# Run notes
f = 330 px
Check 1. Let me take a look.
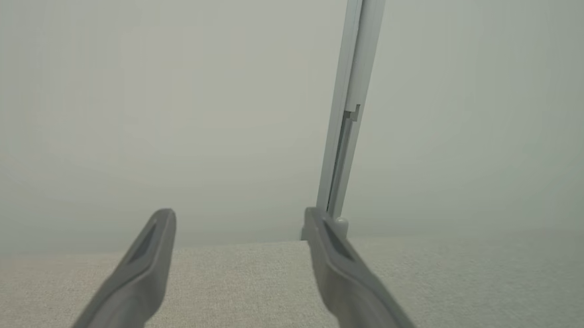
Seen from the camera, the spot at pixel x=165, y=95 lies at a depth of 21.9 inches.
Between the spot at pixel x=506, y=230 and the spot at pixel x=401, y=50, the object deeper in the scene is the spot at pixel x=506, y=230.
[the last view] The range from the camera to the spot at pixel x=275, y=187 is 27.1 inches.
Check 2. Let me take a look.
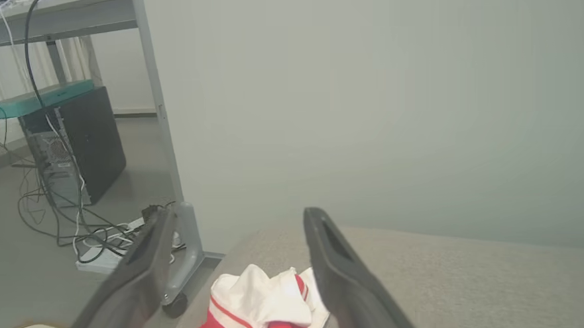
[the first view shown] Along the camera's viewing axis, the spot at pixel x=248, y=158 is 25.4 inches out.
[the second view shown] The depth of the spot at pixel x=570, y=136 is 24.5 inches.
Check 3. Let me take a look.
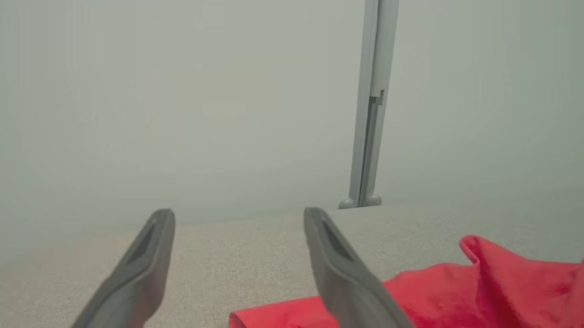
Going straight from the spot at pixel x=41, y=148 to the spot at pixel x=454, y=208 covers 30.4 inches.
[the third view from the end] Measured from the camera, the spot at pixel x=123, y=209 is 23.4 inches away.
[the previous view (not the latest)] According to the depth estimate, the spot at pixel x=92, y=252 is 41.7 inches from the camera.
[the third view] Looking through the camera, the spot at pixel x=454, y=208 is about 20.9 inches away.
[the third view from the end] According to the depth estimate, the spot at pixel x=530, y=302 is 13.8 inches from the camera.
